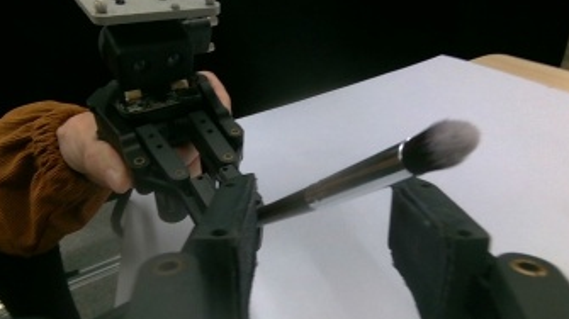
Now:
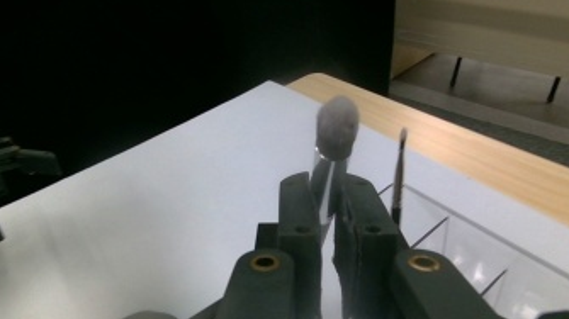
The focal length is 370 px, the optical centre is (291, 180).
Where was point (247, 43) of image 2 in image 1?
[404, 31]
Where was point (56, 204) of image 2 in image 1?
hidden
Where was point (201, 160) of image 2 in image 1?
[373, 117]
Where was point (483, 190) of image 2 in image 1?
out of view
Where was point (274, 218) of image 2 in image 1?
[476, 178]
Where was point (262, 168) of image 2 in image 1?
hidden
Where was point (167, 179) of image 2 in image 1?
[335, 131]
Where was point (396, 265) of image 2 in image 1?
on the gripper
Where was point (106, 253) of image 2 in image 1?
[272, 188]
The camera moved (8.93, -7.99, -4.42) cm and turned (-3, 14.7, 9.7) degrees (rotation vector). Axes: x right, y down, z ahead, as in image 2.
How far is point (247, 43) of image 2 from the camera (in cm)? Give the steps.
Match in image 1: (404, 31)
Lens distortion: small
With the camera's turn undone = (404, 31) rotated by (3, -14.7, -9.7) degrees = (280, 5)
Shift in y = 5 - 43 = -38 px
Pixels from centre = 5 - 180 = -175 px
Depth = (focal length × move down - pixels from centre × move ahead) / shift = (370 × (-7.99) - (-175) × (-4.42)) / (-38) = (-2956.3 - 773.5) / (-38) = -3729.8 / (-38) = 98.2 cm
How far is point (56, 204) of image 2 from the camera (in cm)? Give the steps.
Match in image 1: hidden, so can't triangulate
Estimated depth ≈ 48.7 cm
